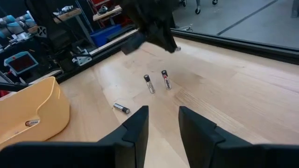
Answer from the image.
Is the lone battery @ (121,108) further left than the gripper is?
Yes.
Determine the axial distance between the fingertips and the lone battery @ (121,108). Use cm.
Roughly 16.9 cm.
